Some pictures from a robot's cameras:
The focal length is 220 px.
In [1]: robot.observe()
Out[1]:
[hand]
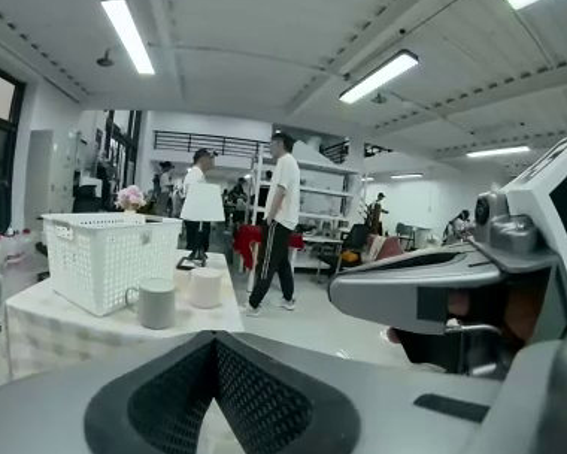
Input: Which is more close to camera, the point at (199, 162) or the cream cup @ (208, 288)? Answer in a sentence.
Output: The closer one is the cream cup @ (208, 288).
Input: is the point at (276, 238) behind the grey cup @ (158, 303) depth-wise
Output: Yes
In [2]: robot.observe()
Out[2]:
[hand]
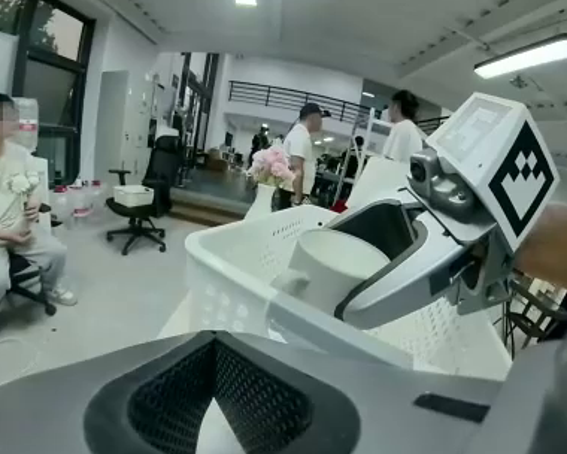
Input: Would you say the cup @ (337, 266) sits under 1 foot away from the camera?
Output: Yes
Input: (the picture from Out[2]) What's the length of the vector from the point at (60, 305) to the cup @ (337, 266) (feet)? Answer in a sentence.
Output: That's roughly 5.4 feet.
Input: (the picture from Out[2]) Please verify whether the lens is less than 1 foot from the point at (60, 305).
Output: No
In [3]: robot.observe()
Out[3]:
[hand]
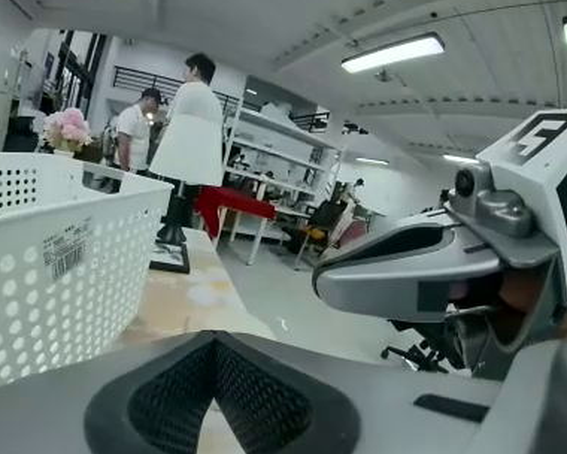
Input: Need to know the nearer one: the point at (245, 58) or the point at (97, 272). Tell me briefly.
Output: The point at (97, 272), I think.
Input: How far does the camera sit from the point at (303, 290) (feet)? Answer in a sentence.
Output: I'd say 8.7 feet.
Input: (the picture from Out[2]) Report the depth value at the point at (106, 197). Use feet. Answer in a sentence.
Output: The camera is 6.9 feet from the point at (106, 197).
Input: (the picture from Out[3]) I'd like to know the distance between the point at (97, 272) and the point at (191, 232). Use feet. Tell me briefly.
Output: Around 2.0 feet.
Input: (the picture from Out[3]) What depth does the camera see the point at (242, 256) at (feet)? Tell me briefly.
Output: Estimated at 9.7 feet.
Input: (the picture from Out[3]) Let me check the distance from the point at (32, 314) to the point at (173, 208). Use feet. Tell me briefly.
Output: Just about 1.9 feet.
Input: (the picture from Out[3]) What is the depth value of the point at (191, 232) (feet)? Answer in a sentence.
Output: The depth is 2.5 feet.
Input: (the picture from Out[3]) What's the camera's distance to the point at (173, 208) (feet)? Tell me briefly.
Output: 2.0 feet.
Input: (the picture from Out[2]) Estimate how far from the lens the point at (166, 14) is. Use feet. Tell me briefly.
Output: Roughly 6.9 feet.
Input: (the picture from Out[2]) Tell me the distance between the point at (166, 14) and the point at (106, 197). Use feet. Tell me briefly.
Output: Estimated: 8.9 feet.
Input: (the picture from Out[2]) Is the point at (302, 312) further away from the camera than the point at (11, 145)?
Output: No
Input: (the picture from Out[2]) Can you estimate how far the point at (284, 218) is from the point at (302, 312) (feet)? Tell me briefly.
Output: approx 0.8 feet
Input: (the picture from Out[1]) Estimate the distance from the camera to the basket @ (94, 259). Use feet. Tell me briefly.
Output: Around 1.1 feet.
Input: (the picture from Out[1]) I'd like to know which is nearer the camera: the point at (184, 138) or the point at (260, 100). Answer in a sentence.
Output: The point at (260, 100) sits closer.
